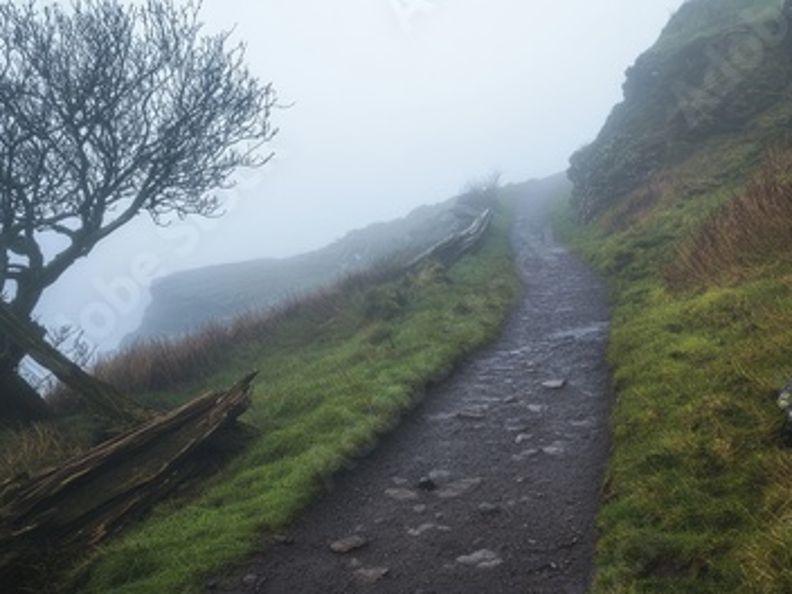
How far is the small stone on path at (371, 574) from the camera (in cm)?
569.5
